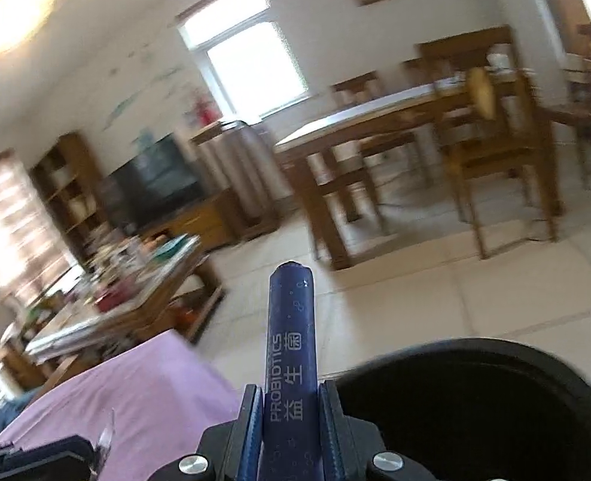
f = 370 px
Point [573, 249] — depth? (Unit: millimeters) 1268mm
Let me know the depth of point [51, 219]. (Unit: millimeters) 3844mm
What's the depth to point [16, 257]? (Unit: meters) 3.285m
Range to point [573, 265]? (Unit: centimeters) 119.3cm
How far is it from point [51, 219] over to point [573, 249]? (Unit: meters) 4.931m
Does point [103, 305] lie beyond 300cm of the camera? no
